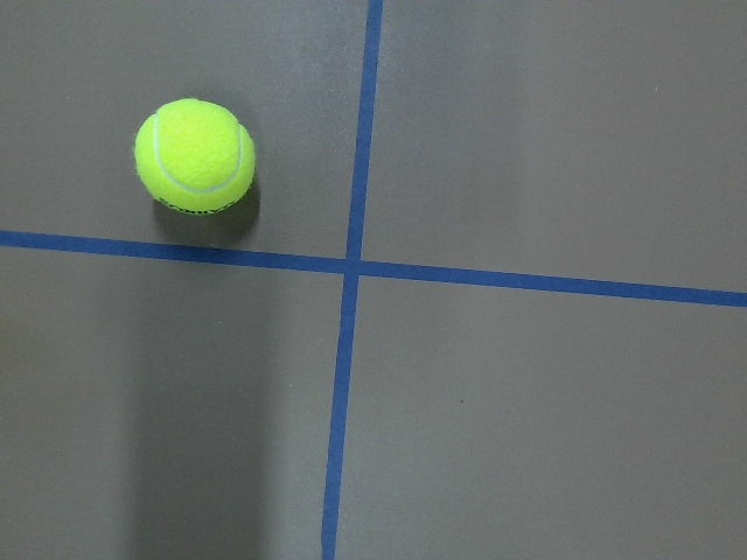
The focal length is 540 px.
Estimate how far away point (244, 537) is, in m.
0.35
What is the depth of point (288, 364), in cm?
35.8
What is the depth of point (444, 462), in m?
0.36
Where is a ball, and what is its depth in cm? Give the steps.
Pixel: (193, 148)
Opposite edges: (161, 106), (228, 206)
Span in the image = sqrt((228 - 161)^2 + (206 - 106)^2) = 120 px
Physical span ≈ 6.6 cm
Distance from the camera = focal length * physical span / span in the image = 540 * 6.6 / 120 = 29.7 cm
